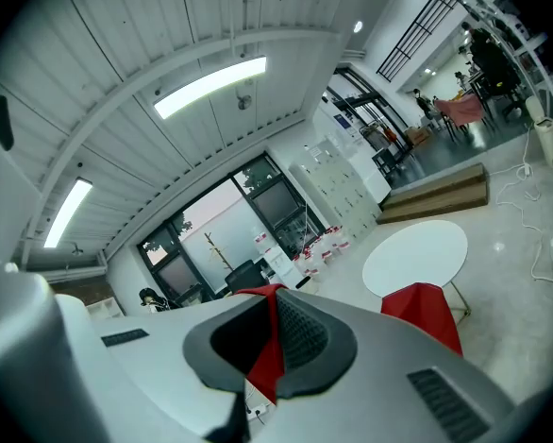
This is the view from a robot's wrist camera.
[request] So how far is point (153, 230) from point (177, 270), in m? Tell me briefly.
[reply] The straight-line distance between point (153, 230) and point (177, 270) is 1.03 m.
[request] Can you tell me whether point (272, 230) or point (298, 258) is closer to the camera? Use a full sentence.
[reply] Point (272, 230) and point (298, 258) differ in depth, and the closer of them is point (298, 258).
[request] Which is nearest the camera out of point (319, 229) and point (377, 270)? Use a full sentence.
[reply] Looking at point (319, 229) and point (377, 270), what sits nearer the lens is point (377, 270).
[request] please estimate depth for point (153, 230)
Report lengths in m. Tell me briefly.
[reply] Along the camera's viewing axis, point (153, 230) is 2.54 m out.
[request] Range to point (285, 141), in m? Use a full sentence.
[reply] The distance from the camera to point (285, 141) comes out to 2.75 m.
